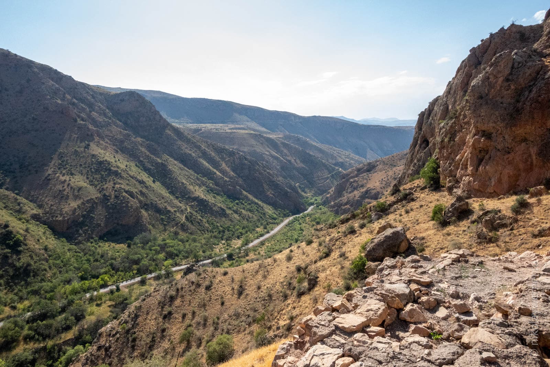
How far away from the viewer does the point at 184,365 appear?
1978 cm

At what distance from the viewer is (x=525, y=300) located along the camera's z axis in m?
8.04

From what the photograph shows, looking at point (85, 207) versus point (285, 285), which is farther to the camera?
point (85, 207)

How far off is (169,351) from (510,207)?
97.3 ft

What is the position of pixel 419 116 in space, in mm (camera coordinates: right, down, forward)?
(24603, -11441, 43562)

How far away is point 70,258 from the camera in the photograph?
57781 mm

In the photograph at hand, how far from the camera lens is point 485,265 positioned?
37.9 ft

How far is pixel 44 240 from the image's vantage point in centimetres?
5684

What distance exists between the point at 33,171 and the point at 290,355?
91255 mm

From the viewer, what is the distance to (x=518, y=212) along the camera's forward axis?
15117mm

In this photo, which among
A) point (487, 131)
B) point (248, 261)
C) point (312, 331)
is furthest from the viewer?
point (248, 261)

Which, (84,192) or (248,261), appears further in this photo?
(84,192)

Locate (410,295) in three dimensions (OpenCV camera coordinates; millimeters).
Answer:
(5022, 4150, 9500)

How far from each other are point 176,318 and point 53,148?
256 ft

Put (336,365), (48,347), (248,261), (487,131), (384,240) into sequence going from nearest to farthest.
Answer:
(336,365) < (384,240) < (487,131) < (48,347) < (248,261)

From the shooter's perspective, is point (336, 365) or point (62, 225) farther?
point (62, 225)

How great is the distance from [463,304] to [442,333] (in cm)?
151

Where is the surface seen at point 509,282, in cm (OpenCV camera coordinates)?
(894, 379, 978)

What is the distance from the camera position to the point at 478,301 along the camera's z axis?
8.84 meters

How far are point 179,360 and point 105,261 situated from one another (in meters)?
49.6

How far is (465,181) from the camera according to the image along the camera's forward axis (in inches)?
862

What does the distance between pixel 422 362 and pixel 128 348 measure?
2963 cm

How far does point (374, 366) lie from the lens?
6.43 m
